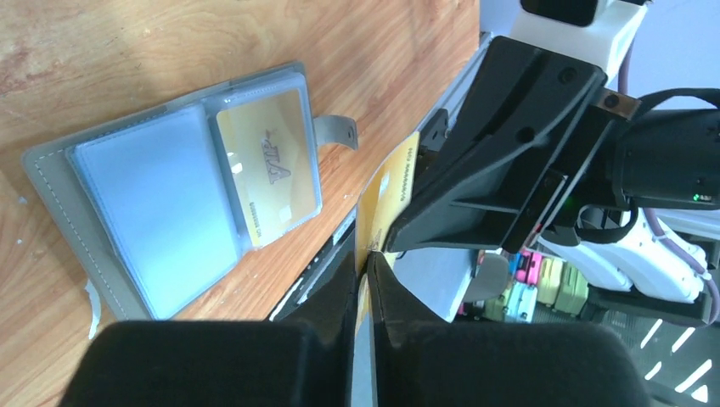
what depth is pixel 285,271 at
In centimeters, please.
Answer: 28.4 cm
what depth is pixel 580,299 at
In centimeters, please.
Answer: 400.5 cm
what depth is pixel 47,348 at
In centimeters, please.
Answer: 15.7 cm
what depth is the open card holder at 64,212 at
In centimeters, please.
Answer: 14.2 cm
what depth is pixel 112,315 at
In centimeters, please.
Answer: 17.6 cm
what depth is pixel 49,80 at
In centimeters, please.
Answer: 13.5 cm
